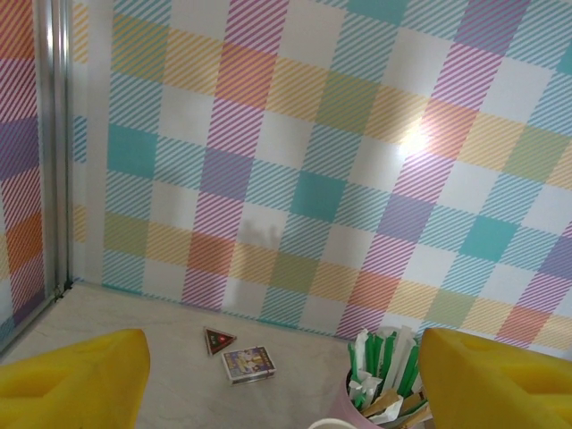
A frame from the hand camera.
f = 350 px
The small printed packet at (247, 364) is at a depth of 624 millimeters.
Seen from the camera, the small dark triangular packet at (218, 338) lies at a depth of 677 millimeters.
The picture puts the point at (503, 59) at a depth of 552 millimeters.
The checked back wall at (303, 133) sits 611 millimeters from the camera.
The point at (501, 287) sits 731 millimeters from the camera.
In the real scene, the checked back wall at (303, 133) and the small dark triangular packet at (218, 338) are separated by 417 millimeters, point to point.
